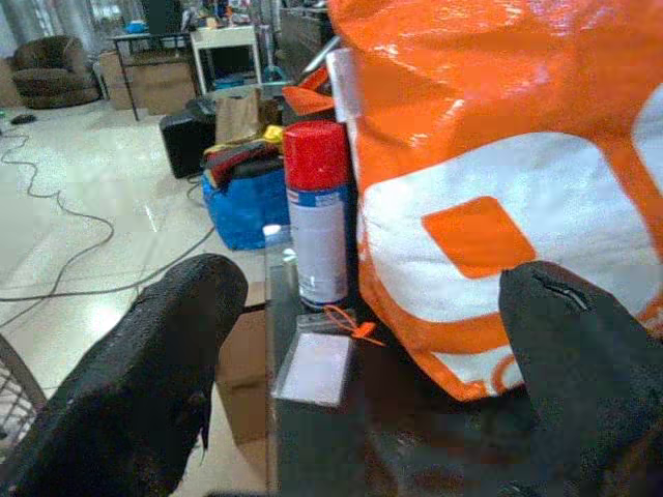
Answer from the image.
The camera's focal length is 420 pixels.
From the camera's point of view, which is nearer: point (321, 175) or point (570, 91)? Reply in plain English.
Point (570, 91) is in front.
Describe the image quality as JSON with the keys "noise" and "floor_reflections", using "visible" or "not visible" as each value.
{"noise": "visible", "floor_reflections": "visible"}
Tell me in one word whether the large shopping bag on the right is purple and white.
Orange
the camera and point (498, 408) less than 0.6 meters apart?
yes
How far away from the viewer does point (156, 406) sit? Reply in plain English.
Depth: 0.064 meters.
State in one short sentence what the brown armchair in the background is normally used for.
It is normally used for sitting on.
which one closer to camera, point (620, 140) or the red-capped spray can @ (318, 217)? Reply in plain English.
Point (620, 140), I think.
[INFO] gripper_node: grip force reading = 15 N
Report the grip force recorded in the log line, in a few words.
15 N grip force
